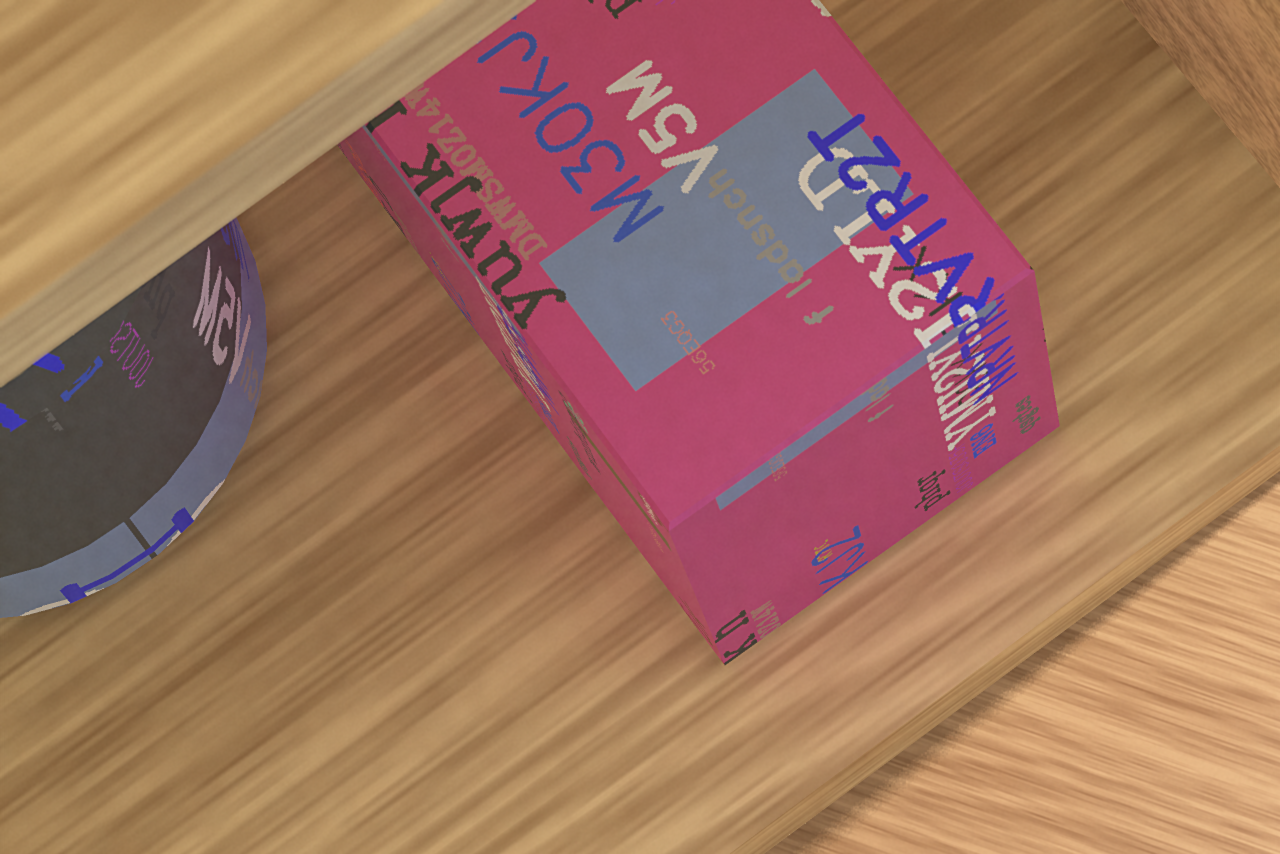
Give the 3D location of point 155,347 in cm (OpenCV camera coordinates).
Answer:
(-7.1, -1.2, 76.3)

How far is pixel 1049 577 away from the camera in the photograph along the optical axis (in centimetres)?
80.0

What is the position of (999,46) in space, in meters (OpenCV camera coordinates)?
(0.057, -0.061, 0.828)

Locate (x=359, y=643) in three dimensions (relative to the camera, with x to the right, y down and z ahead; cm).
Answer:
(-4.4, 3.4, 81.0)

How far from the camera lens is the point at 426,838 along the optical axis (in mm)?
799

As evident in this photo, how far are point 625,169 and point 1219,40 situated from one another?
99 millimetres

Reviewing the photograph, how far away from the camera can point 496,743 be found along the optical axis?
0.80 m

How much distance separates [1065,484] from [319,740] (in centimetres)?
12.2

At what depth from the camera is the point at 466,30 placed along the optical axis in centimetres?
50.0

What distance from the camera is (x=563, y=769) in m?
0.80

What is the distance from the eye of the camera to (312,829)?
0.80 meters

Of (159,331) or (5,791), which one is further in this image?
(5,791)

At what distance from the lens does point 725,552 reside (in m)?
0.76

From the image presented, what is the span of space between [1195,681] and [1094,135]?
0.09 metres

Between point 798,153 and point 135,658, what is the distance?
0.469 ft

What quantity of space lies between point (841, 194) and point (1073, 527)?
83 millimetres

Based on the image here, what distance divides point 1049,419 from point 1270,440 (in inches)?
1.35

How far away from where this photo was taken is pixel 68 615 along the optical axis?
2.684 ft

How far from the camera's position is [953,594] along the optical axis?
0.80 meters
